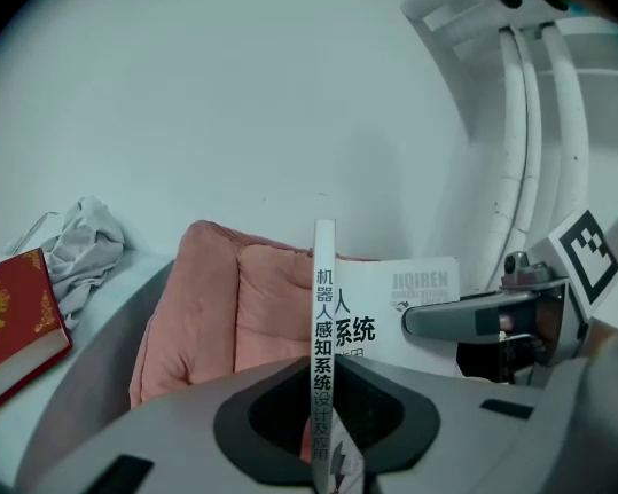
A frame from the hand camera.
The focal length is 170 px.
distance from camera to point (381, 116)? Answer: Looks like 49.2 cm.
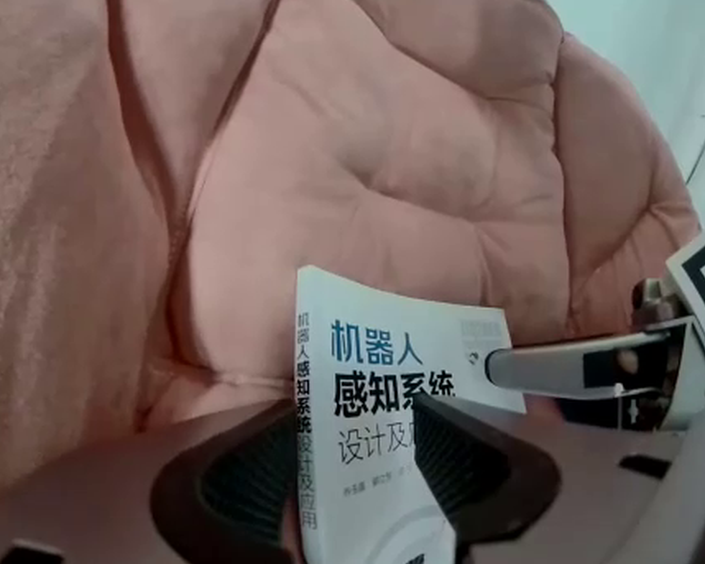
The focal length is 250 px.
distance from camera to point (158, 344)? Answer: Looks like 9.4 cm.
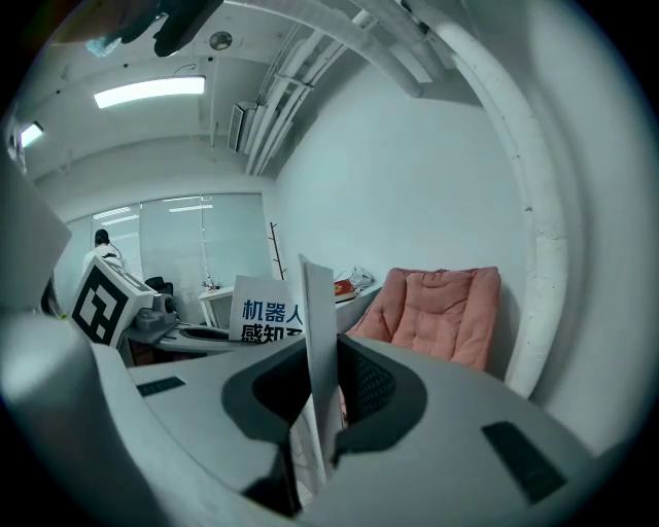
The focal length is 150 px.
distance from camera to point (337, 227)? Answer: Looks like 151.5 cm.
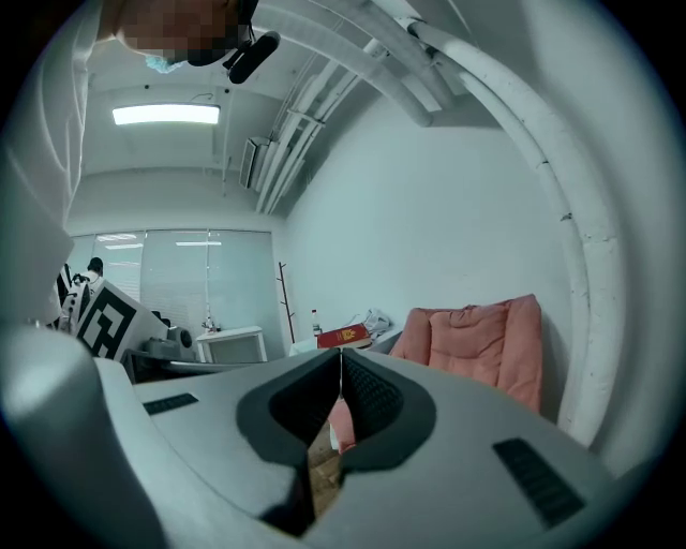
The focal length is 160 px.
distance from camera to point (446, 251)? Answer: Looks like 81.5 cm.
